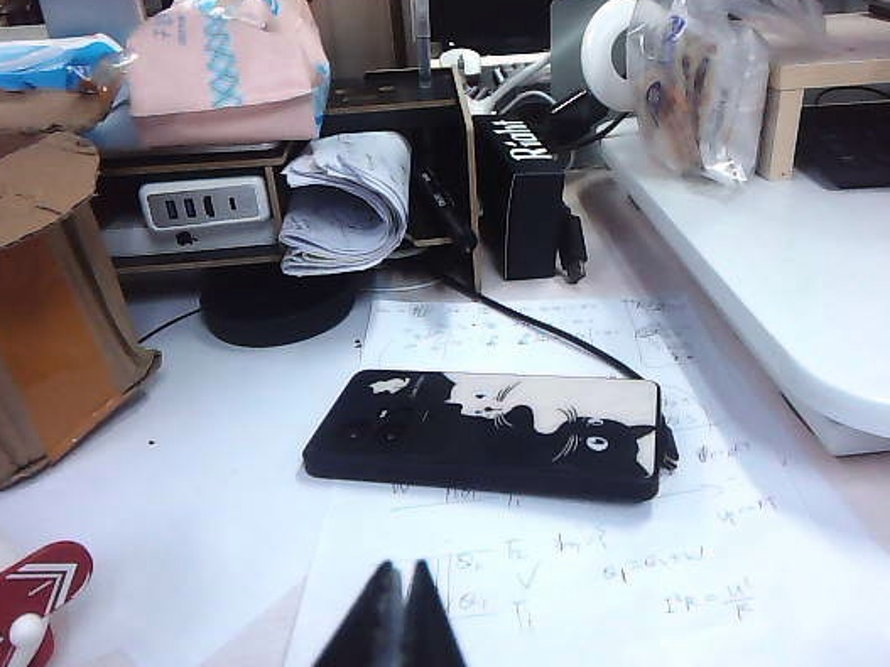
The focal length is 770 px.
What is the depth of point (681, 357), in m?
0.450
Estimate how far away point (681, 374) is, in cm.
43.6
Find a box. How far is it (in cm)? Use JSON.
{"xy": [22, 309], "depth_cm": 35.8}
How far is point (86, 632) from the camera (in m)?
0.294
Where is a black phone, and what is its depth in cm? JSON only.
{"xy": [488, 434], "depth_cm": 37.0}
